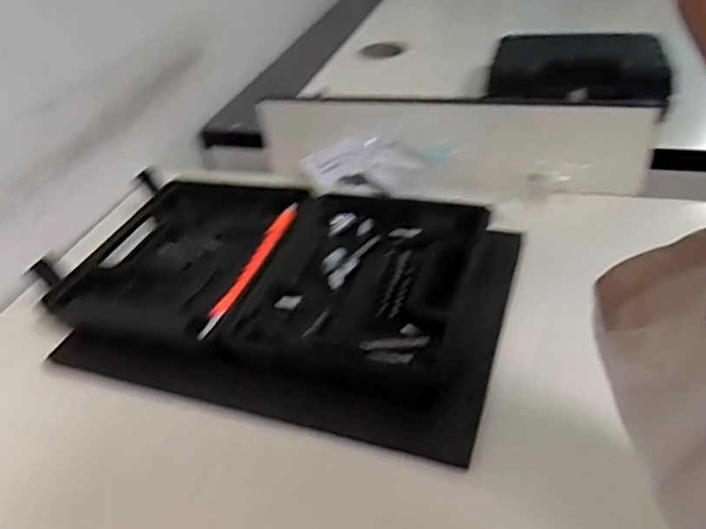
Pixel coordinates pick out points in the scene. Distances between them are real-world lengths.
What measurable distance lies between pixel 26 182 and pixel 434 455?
1.422ft

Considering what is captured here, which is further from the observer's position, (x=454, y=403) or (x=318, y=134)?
(x=318, y=134)

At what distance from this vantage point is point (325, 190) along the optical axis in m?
0.585

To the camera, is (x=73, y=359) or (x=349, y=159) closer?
(x=73, y=359)

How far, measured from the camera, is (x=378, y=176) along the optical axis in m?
0.630

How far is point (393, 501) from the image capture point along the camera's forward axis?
35.6 centimetres

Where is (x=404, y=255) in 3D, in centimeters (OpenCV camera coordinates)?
(4.2, -0.7, 47.7)

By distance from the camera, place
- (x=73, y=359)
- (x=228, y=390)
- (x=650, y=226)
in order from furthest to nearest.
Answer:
1. (x=650, y=226)
2. (x=73, y=359)
3. (x=228, y=390)

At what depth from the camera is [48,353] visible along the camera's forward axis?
482 millimetres

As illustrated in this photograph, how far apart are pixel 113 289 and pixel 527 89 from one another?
0.495 meters

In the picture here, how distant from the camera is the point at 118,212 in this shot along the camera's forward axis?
23.78 inches

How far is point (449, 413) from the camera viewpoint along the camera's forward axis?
38.7cm

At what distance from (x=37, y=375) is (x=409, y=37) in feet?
3.467

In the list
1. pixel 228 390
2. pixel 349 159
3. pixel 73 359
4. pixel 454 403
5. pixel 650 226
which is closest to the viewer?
pixel 454 403

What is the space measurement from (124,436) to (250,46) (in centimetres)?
98.5

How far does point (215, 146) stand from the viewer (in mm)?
826

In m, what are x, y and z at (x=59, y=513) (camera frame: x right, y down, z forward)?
(-0.186, 0.159, 0.386)

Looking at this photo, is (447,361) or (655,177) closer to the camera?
(447,361)

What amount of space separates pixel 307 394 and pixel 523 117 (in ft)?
1.140

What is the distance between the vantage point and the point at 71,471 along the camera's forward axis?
0.411 m

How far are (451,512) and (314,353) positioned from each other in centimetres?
13.9

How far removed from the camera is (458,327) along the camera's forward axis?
0.426 m

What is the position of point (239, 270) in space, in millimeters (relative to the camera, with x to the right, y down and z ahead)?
(-97, 5, 513)
